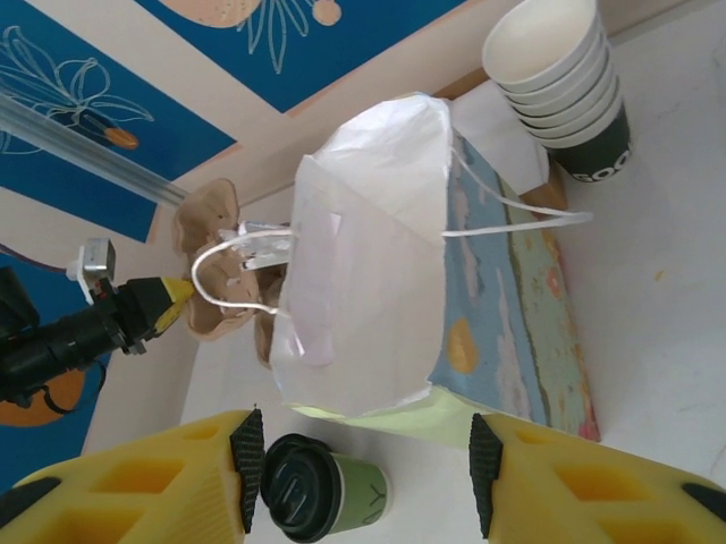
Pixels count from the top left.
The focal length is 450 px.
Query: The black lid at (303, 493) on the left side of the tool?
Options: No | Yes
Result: Yes
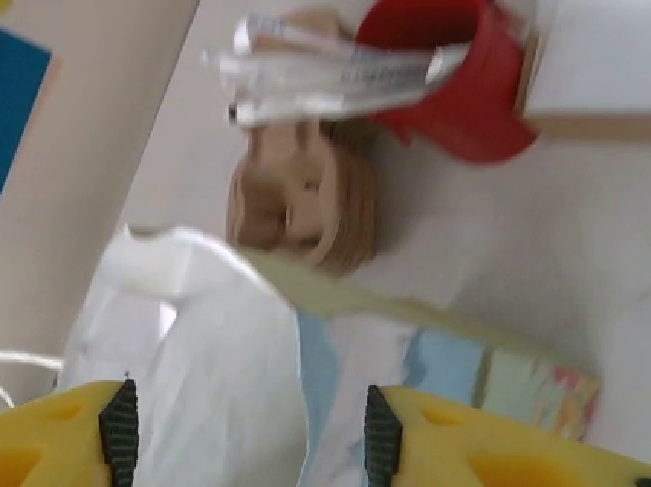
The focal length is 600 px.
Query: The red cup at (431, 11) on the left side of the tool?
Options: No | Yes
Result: No
